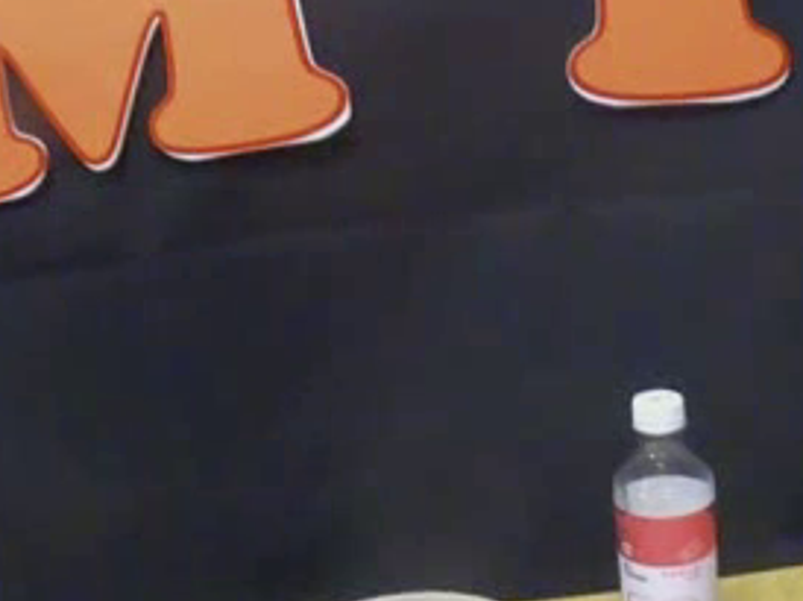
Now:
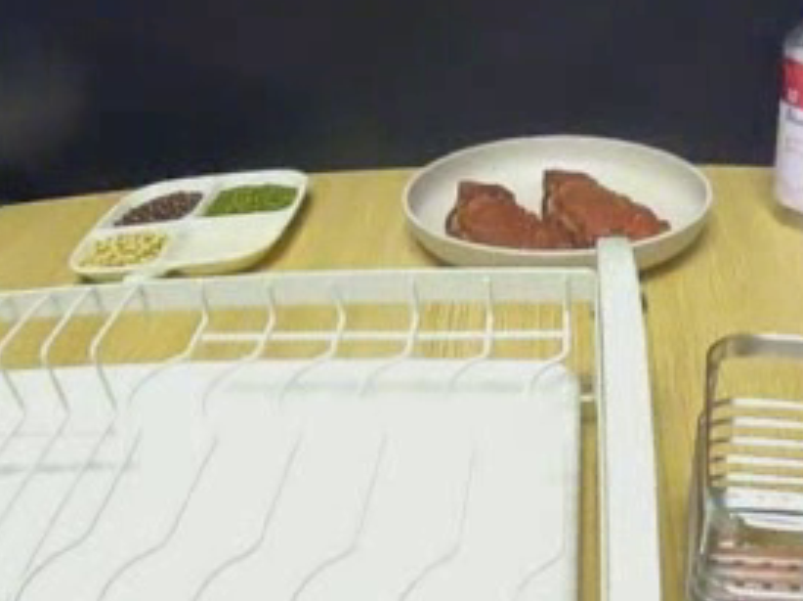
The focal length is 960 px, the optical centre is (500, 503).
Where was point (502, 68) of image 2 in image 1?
[349, 495]
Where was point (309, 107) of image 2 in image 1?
[164, 550]
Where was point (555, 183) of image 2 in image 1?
out of view
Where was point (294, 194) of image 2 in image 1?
out of view
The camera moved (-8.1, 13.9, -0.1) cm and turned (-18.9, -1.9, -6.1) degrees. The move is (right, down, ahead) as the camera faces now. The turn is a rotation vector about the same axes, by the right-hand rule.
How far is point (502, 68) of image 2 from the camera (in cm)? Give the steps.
Match in image 1: (349, 495)
Lens distortion: too large to triangulate
Depth ≈ 68.3 cm
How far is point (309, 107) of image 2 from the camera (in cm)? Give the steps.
Match in image 1: (164, 550)
Lens distortion: too large to triangulate
Depth ≈ 72.3 cm
